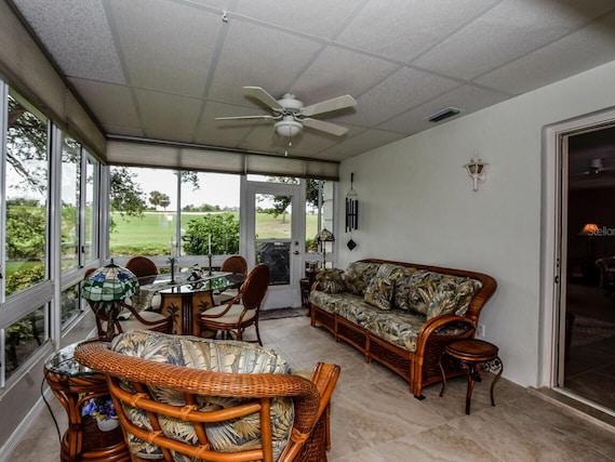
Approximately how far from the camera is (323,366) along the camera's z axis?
1.49m

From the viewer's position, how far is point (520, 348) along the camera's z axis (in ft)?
9.23

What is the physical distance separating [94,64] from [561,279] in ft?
13.7

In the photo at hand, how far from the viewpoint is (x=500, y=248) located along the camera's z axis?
2984 millimetres

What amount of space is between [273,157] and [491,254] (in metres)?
3.38

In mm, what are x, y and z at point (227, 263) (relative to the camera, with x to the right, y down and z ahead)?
(-1200, 484, 4437)

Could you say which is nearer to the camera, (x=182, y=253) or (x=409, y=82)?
(x=409, y=82)

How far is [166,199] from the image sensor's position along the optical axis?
4460 millimetres

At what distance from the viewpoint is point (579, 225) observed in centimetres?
264

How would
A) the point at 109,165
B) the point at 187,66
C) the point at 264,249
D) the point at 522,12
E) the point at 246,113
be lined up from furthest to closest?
the point at 264,249, the point at 109,165, the point at 246,113, the point at 187,66, the point at 522,12

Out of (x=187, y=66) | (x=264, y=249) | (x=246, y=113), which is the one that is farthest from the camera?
(x=264, y=249)

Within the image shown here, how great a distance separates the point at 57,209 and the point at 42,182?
0.25m

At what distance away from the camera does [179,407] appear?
2.96ft

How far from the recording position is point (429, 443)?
6.57 ft

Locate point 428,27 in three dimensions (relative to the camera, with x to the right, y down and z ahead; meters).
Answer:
(0.73, -1.24, 1.88)

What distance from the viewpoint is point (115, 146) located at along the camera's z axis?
397 centimetres

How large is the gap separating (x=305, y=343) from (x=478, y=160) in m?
2.74

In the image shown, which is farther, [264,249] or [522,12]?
[264,249]

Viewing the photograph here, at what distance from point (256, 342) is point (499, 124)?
3434mm

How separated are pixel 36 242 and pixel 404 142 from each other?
4.12 meters

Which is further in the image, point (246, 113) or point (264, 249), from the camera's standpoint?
point (264, 249)

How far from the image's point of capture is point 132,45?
6.54ft

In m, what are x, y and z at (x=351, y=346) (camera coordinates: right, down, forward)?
(0.51, 1.36, 3.58)
